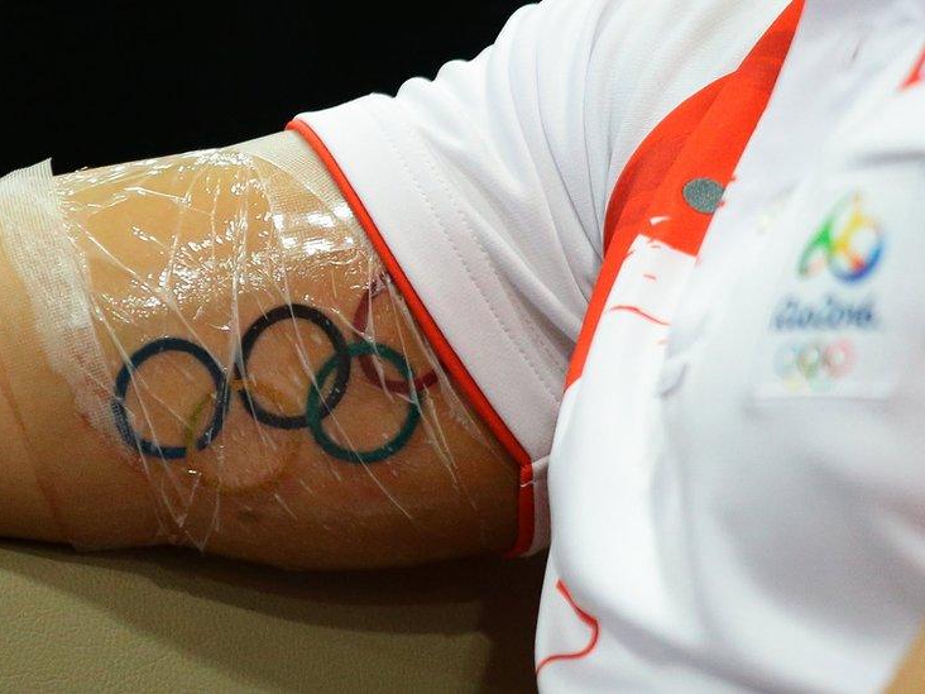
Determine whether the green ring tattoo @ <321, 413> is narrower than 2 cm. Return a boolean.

false

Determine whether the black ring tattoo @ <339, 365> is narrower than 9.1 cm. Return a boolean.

true

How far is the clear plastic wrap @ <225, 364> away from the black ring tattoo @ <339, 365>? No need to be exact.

3 cm

